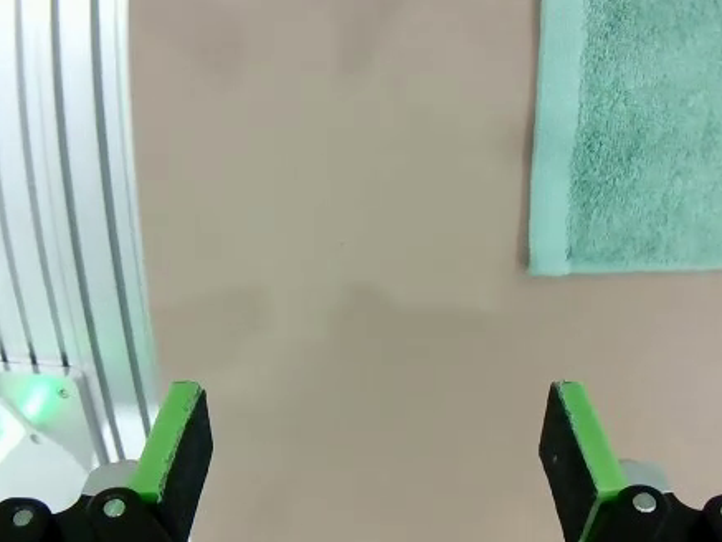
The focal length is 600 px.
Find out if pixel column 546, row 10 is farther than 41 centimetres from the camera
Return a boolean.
false
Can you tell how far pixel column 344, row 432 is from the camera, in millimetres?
281 millimetres
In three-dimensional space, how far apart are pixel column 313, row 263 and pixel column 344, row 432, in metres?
0.088 metres
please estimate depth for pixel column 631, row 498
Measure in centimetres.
9.3 centimetres
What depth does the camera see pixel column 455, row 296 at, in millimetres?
254 millimetres
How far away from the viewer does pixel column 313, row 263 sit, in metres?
0.248 metres
